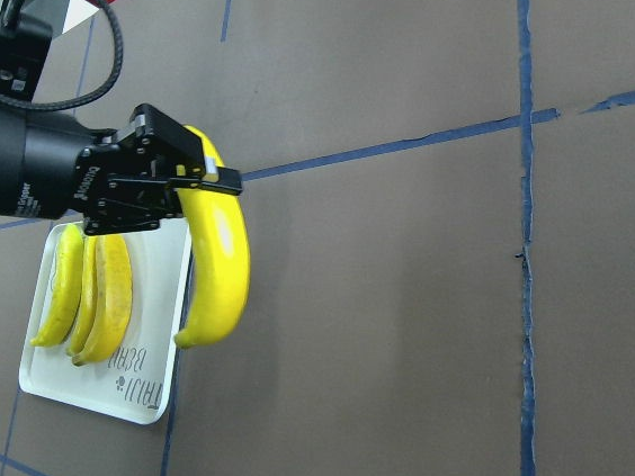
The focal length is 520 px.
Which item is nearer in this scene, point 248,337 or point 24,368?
point 248,337

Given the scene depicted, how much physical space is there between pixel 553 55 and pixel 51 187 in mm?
382

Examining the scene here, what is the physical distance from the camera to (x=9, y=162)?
299mm

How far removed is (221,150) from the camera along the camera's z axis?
65.8cm

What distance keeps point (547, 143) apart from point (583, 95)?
4.4cm

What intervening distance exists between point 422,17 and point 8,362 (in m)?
0.853

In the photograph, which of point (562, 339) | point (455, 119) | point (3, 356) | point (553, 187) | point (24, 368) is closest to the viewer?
point (562, 339)

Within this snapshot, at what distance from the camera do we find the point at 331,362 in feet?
1.581

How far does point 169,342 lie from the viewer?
63.0 centimetres

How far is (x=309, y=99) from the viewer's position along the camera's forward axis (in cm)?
57.8

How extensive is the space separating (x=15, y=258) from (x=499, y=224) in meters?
0.904

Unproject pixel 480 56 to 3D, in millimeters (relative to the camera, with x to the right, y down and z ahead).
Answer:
(143, -160, 455)

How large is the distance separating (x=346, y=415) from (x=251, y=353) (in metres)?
0.134

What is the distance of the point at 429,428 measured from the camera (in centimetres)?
41.0

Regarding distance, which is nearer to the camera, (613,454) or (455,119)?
(613,454)

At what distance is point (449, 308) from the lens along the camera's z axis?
422 millimetres

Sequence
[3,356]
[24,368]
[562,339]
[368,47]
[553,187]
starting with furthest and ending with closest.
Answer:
[3,356] → [24,368] → [368,47] → [553,187] → [562,339]

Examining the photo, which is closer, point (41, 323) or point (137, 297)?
point (137, 297)

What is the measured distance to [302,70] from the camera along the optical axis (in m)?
0.597

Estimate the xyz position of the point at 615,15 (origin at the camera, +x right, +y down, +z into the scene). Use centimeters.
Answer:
(22.7, -17.0, 39.0)

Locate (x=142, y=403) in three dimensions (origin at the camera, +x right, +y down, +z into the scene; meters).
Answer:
(-0.213, 0.202, 0.640)

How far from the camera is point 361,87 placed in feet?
1.754

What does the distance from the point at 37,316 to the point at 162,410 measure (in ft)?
1.248
